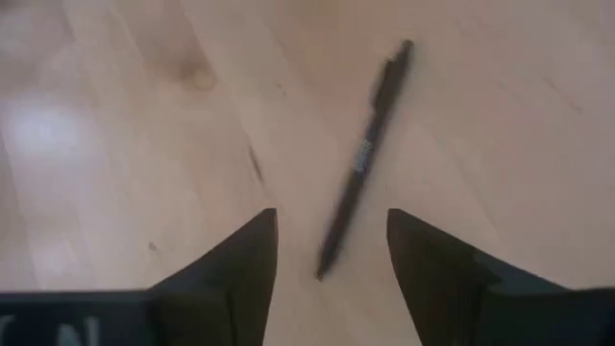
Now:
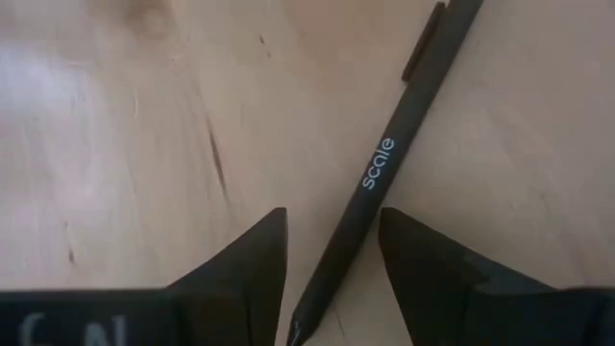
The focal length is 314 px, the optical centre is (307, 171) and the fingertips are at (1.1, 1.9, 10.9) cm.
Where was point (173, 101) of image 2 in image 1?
[223, 131]
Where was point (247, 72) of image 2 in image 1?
[271, 109]
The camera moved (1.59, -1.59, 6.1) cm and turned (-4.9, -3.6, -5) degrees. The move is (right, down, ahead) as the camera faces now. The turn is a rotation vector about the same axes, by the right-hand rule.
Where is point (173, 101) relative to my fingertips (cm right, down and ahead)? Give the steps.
In image 1: (223, 131)
Lens distortion: small
Corrected for the turn = (223, 131) rotated by (4.9, 3.6, 5) degrees = (248, 98)
Disparity in x = 248 - 173 = 75 px
Pixels from centre = 248 - 307 = -59 px
Depth = (focal length * move right - pixels from centre * move ahead) / disparity = (314 * 1.59 - (-59) * 6.1) / 75 = (499.26 - (-359.9)) / 75 = 859.16 / 75 = 11.5 cm
Right of the camera = (x - centre x) * depth / focal length = (173 - 307) * 11.5 / 314 = -4.9 cm
Down from the camera = (y - centre y) * depth / focal length = (101 - 171) * 11.5 / 314 = -2.6 cm
Offset = (right, down, depth) - fingertips = (-4.9, -2.6, 11.5) - (1.1, 1.9, 10.9) = (-6.0, -4.5, 0.6) cm
If I closed now, would that point be between the fingertips? no
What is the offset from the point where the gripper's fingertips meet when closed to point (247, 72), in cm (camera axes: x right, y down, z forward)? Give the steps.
In image 1: (271, 109)
Lens distortion: small
Corrected for the turn = (271, 109) rotated by (4.9, 3.6, 5) degrees = (297, 79)
Disparity in x = 297 - 247 = 50 px
Pixels from centre = 297 - 307 = -10 px
Depth = (focal length * move right - pixels from centre * move ahead) / disparity = (314 * 1.59 - (-10) * 6.1) / 50 = (499.26 - (-61)) / 50 = 560.26 / 50 = 11.2 cm
Right of the camera = (x - centre x) * depth / focal length = (247 - 307) * 11.2 / 314 = -2.1 cm
Down from the camera = (y - centre y) * depth / focal length = (72 - 171) * 11.2 / 314 = -3.5 cm
Offset = (right, down, depth) - fingertips = (-2.1, -3.5, 11.2) - (1.1, 1.9, 10.9) = (-3.2, -5.4, 0.3) cm
If I closed now, would that point be between the fingertips? no
